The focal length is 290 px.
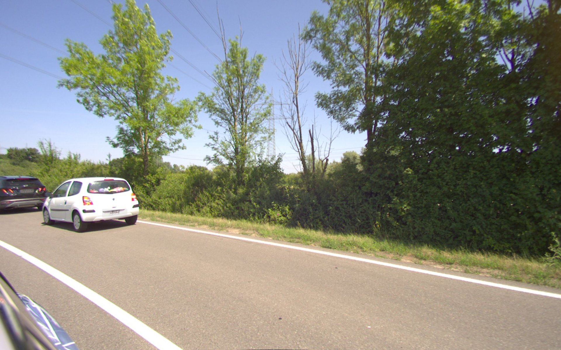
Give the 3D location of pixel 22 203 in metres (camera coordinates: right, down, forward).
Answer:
(-10.94, 1.24, 12.56)

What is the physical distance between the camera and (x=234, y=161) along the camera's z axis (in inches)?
478

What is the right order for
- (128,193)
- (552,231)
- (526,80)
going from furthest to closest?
(128,193)
(526,80)
(552,231)

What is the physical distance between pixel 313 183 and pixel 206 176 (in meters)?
6.20

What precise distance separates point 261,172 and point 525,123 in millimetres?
8171

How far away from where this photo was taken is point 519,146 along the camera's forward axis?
18.7ft

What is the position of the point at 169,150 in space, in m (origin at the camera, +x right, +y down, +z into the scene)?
(-5.45, -1.15, 14.83)

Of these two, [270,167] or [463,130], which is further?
[270,167]

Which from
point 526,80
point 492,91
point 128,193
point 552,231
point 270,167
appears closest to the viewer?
point 552,231

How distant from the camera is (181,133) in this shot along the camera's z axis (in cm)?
1646

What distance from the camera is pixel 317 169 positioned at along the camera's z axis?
9622 mm

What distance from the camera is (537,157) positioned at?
535 cm

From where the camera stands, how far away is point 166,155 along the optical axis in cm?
1419

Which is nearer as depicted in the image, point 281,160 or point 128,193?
point 128,193

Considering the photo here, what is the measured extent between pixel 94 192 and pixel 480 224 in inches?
372

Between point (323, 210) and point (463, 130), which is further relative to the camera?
point (323, 210)

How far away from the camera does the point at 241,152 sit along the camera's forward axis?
1069 centimetres

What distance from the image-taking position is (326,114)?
9730 mm

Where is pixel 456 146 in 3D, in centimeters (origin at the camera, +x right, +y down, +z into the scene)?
(410, -60, 663)

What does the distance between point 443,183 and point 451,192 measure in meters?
0.23

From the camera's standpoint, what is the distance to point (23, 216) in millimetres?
12156

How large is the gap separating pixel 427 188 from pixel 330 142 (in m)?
4.42

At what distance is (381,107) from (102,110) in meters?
13.2
